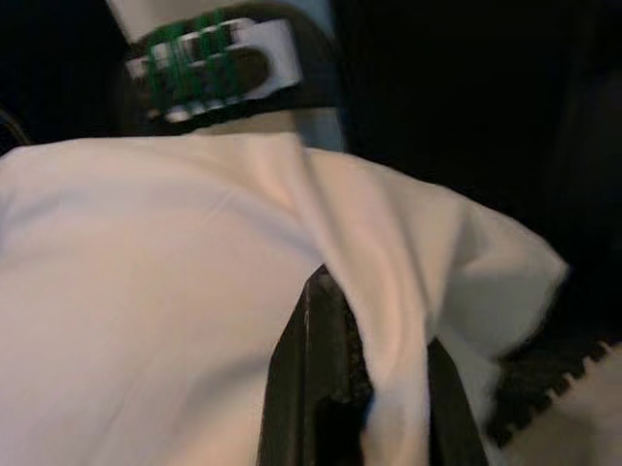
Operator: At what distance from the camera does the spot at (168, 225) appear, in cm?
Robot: 12.1 centimetres.
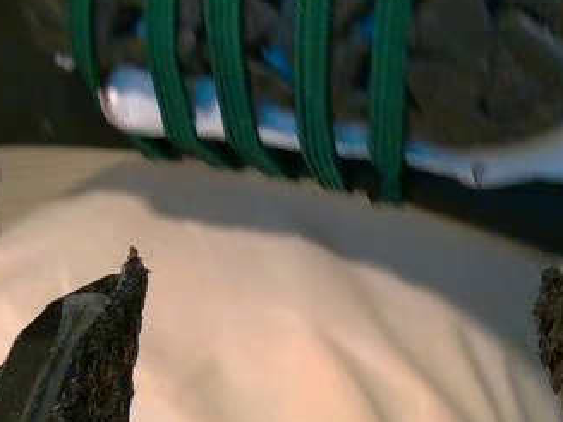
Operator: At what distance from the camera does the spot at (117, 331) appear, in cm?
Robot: 9.6 centimetres.
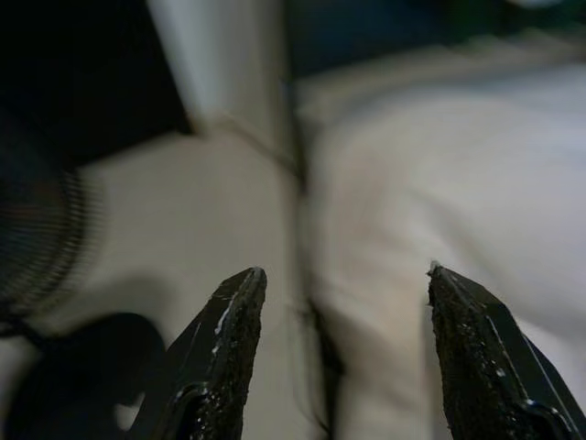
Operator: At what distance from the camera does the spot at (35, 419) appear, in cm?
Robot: 75.0 centimetres.
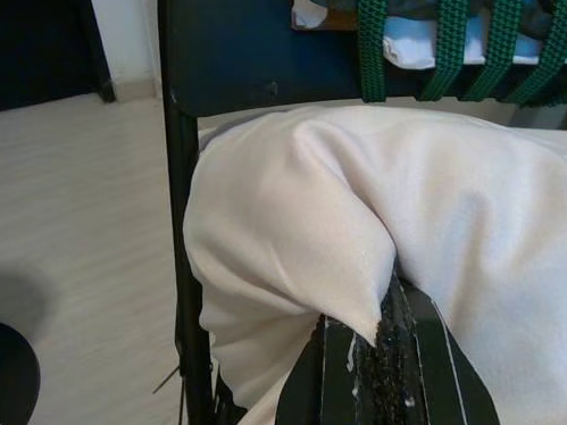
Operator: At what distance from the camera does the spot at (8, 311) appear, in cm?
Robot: 86.2 centimetres.
